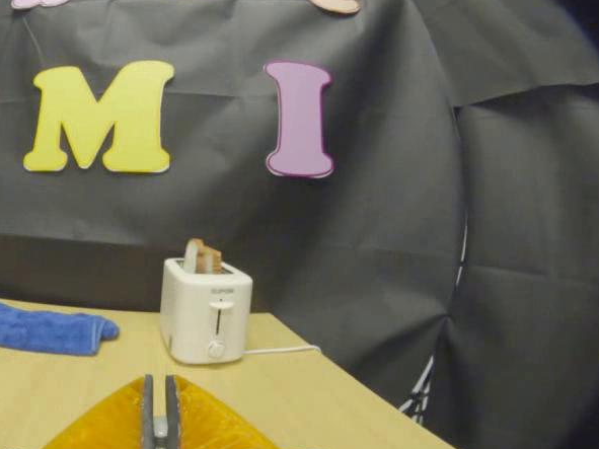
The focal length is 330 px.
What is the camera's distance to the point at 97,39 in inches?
23.69

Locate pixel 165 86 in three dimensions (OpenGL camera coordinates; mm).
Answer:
(-260, 354, -642)

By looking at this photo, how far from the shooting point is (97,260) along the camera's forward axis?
605mm

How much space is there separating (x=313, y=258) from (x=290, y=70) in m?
0.476

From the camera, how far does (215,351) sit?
46.8 cm

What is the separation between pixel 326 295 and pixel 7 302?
74.0 cm

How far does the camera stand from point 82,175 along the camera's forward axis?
59.7 cm

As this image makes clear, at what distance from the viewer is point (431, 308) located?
802 millimetres

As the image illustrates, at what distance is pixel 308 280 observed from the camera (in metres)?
0.734

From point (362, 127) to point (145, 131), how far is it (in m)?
0.481

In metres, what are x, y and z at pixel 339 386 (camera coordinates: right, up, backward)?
(0.085, -0.270, -0.465)

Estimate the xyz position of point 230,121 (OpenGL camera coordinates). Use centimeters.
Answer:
(-12.9, 24.9, -67.3)

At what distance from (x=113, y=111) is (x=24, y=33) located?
439 millimetres

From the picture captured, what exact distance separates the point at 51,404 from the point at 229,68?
2.587ft

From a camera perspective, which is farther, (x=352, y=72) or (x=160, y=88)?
(x=352, y=72)

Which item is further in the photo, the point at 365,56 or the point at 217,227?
the point at 365,56

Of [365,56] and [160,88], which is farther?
[365,56]

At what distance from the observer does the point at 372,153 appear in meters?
0.747

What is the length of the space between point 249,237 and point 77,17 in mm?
792

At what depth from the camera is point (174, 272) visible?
0.504 metres

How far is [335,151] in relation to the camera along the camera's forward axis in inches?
28.61
